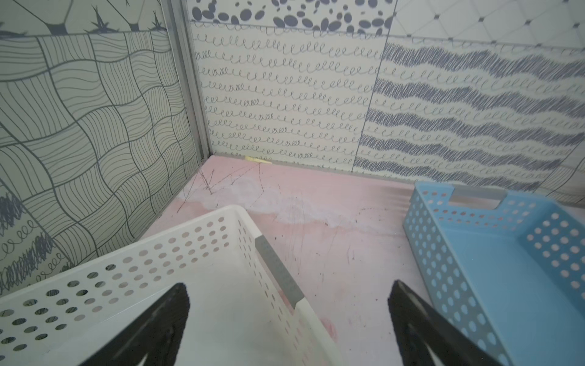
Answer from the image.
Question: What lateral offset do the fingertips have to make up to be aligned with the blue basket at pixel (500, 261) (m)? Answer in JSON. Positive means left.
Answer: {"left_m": -0.332}

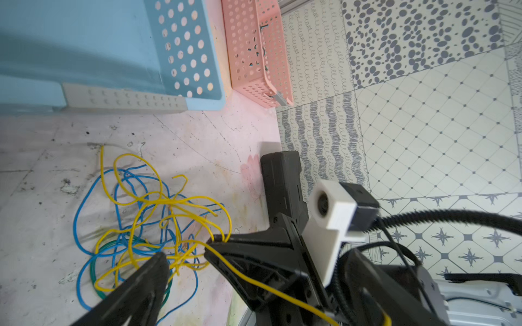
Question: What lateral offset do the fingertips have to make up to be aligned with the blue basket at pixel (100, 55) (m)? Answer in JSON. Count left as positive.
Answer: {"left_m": 0.151}

